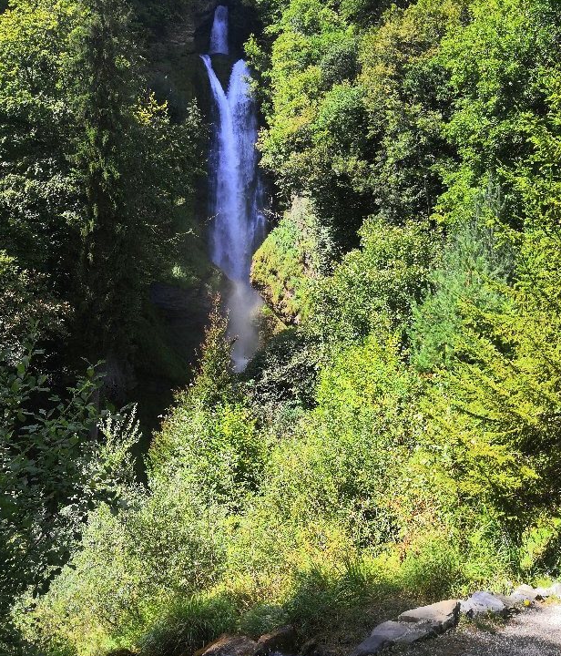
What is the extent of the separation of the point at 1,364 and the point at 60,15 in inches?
995

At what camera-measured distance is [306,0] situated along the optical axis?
32641 millimetres

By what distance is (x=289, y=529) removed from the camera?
9717 millimetres

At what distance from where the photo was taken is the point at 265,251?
32.5 m

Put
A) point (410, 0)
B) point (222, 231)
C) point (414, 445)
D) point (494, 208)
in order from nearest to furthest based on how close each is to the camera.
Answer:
point (414, 445), point (494, 208), point (410, 0), point (222, 231)

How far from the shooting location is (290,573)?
28.3 feet

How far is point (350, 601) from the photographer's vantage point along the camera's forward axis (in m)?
7.56

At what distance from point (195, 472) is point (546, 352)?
9126 millimetres

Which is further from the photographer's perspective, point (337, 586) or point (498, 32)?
point (498, 32)

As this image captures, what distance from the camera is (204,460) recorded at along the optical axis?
1447 cm

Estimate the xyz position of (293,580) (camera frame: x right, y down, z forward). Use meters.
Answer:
(0.19, 3.62, 8.40)

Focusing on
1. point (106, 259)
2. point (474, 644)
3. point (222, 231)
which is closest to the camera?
point (474, 644)

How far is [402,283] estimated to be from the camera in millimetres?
19044

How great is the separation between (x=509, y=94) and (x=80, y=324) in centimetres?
1667

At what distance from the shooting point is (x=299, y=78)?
94.0 ft

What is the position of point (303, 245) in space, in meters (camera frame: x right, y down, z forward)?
(1.15, -4.10, 28.91)

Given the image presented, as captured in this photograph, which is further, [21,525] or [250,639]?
[250,639]

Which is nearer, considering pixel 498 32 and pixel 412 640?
pixel 412 640

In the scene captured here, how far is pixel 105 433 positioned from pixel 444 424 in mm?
6531

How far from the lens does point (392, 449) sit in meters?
10.9

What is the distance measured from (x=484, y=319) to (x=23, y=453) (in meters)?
6.42

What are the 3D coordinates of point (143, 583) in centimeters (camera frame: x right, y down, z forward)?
(-213, 397, 912)

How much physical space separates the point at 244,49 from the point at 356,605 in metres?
39.6
